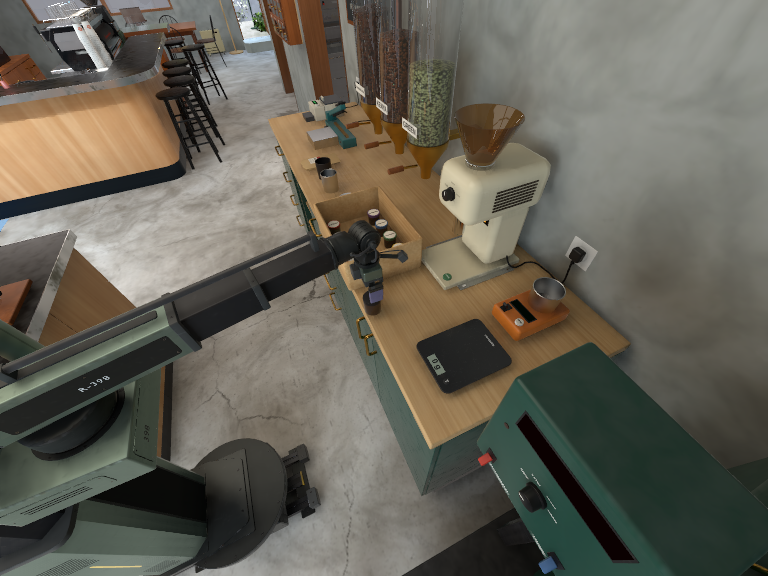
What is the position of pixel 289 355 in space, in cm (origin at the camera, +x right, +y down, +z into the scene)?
(-58.9, 42.1, 193.0)

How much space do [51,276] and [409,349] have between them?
1392mm

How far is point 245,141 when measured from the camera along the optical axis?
409.6 centimetres

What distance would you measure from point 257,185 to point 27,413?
10.495 ft

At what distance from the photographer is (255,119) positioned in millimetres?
4603

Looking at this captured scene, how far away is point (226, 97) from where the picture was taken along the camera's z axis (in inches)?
205.84

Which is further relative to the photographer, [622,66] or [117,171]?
[117,171]

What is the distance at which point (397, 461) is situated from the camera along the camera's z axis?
151.2 cm

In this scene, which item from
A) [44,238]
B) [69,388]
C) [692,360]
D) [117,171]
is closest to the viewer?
[69,388]

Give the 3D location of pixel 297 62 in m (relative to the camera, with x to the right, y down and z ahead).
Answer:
(-1.035, -2.697, 3.704)

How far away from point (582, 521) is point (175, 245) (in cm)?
318.2

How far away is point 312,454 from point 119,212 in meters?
3.186

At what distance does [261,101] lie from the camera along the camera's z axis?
5127mm

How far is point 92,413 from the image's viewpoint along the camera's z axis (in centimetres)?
57.8

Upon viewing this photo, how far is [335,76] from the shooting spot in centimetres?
351.4

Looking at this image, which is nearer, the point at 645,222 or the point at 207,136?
the point at 645,222

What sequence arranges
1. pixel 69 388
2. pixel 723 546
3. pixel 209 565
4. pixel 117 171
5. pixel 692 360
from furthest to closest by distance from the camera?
pixel 117 171
pixel 209 565
pixel 692 360
pixel 69 388
pixel 723 546

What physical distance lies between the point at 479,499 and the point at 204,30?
10.054 m

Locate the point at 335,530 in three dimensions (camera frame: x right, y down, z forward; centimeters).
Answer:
(-21.1, 105.4, 134.6)

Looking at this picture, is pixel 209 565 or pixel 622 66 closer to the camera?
pixel 622 66

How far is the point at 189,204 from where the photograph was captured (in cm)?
313.6

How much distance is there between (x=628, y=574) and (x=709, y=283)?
0.643 meters

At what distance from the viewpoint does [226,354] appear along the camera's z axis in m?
1.955
